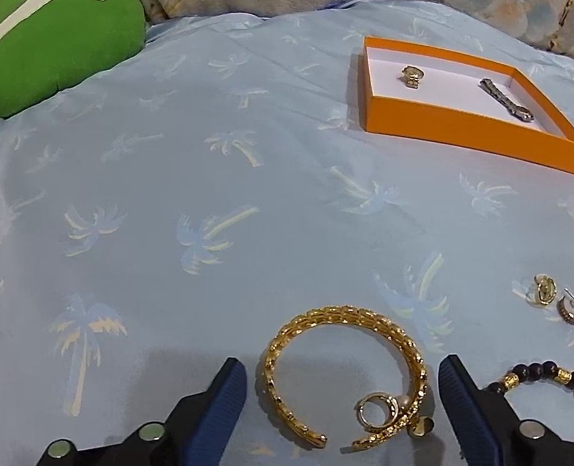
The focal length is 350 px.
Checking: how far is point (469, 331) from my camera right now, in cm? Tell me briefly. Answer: Approximately 13.2 centimeters.
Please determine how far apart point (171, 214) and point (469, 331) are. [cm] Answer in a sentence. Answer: I'd say 16.3 centimeters.
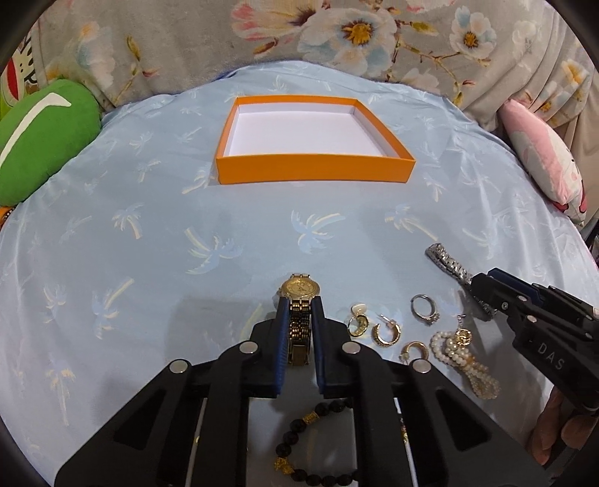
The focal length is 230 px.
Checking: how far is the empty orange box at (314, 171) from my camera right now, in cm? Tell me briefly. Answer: Approximately 21.3 centimeters.
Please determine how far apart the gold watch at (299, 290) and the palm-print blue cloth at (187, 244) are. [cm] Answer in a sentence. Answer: I'd say 9.5 centimeters.
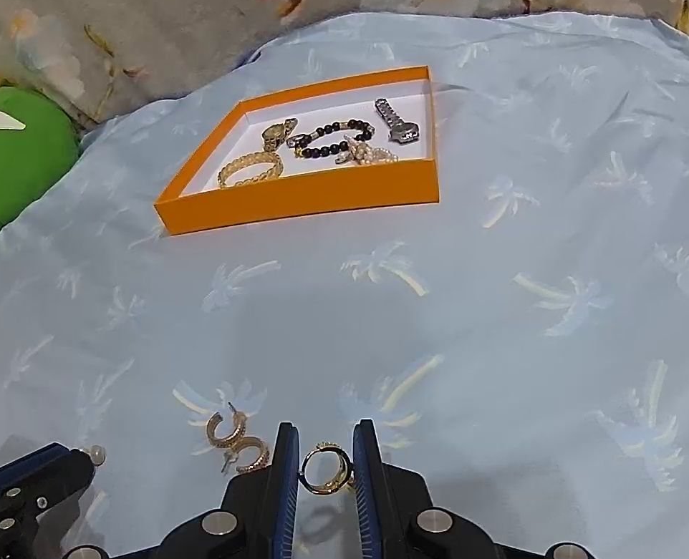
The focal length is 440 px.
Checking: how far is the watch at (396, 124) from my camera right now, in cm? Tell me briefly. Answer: Approximately 36.8 centimeters.
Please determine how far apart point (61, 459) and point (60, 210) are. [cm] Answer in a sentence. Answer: I'd say 41.0 centimeters.
